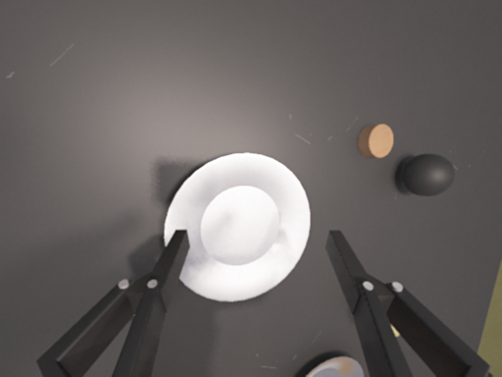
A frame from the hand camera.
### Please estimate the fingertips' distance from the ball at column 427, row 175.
29.7 centimetres

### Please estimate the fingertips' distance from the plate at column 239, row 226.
11.9 centimetres

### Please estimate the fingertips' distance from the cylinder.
25.3 centimetres

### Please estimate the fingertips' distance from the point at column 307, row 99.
21.2 centimetres

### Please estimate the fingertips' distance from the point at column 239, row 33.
22.9 centimetres

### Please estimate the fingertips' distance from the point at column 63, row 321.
23.5 centimetres

